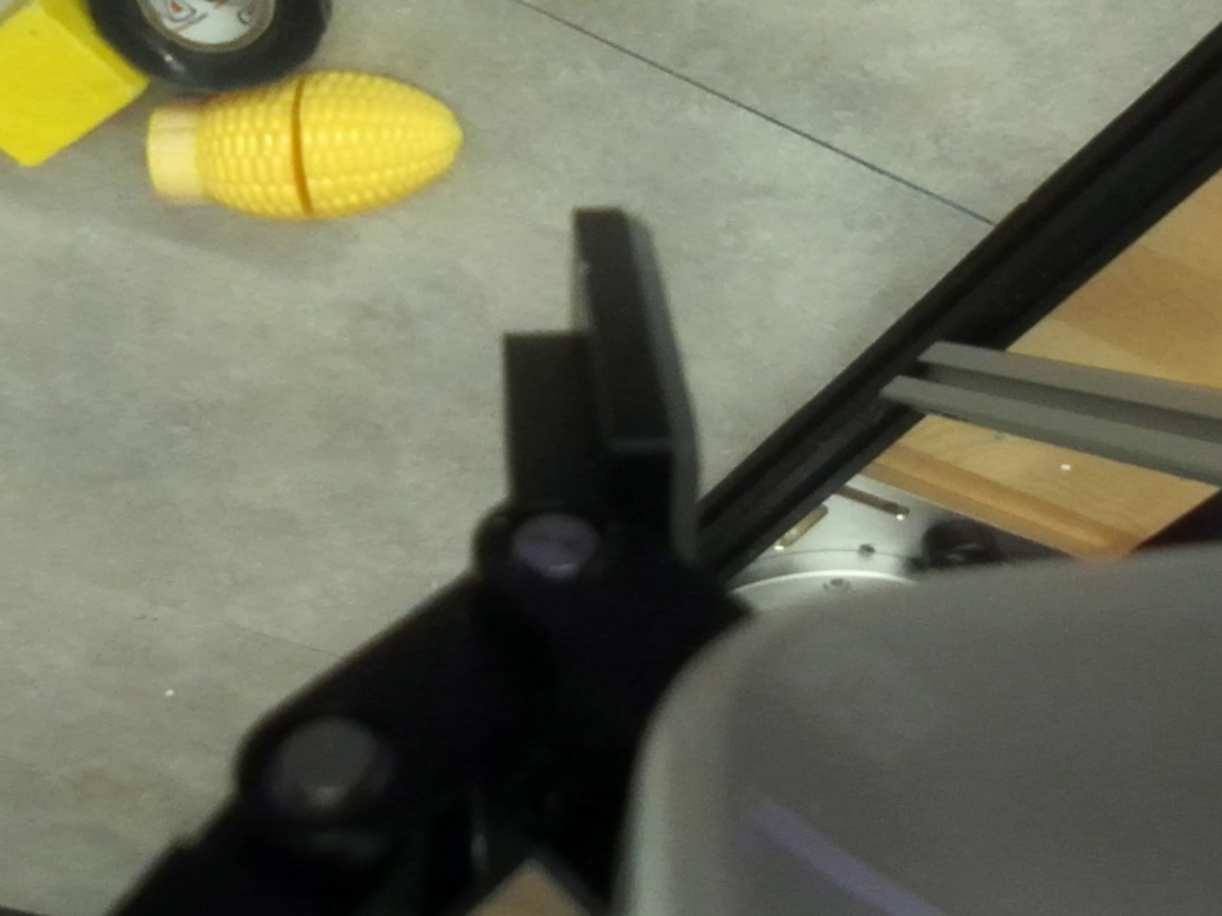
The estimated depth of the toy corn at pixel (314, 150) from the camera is 36.7 centimeters.
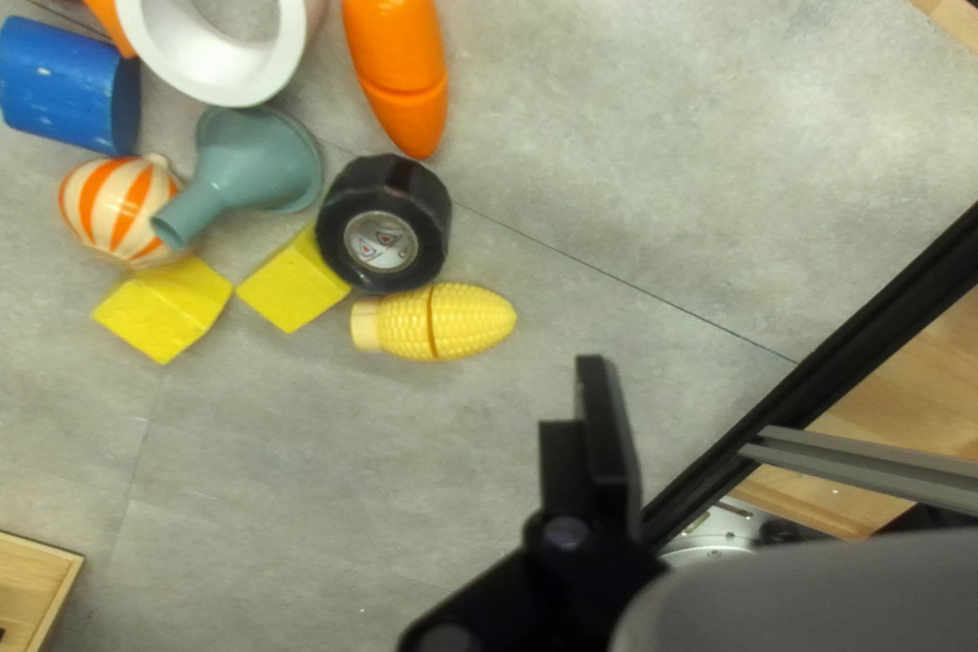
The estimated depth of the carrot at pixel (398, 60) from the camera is 28.0 centimeters.
